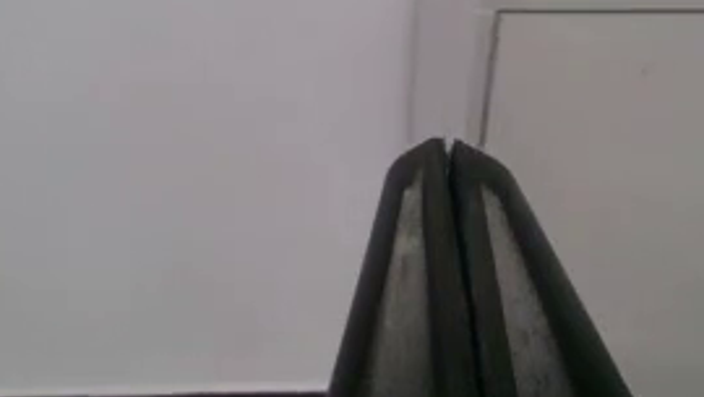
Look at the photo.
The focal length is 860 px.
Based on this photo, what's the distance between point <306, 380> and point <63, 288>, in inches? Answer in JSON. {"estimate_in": 11.6}
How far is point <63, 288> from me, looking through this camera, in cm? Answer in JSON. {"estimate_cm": 90.2}
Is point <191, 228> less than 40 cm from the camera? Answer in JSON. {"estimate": false}
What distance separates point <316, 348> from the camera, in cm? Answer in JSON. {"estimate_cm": 97.6}
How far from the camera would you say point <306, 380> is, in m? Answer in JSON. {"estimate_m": 1.010}
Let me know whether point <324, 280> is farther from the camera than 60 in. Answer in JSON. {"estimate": false}
